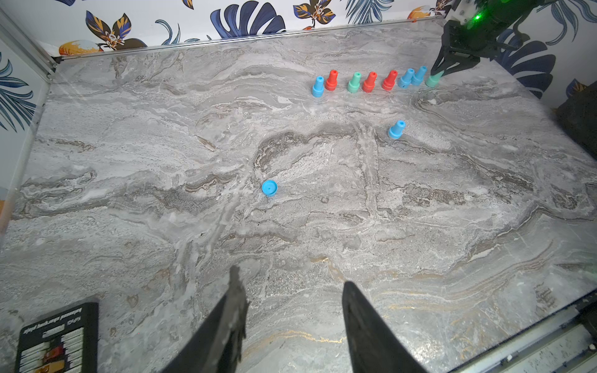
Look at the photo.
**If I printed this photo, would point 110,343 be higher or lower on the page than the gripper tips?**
lower

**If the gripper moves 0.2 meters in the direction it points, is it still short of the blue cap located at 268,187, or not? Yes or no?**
yes

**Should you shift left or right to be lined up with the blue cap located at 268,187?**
left

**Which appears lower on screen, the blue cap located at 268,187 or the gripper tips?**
the gripper tips

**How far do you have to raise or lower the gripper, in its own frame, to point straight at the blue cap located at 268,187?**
0.089 meters down

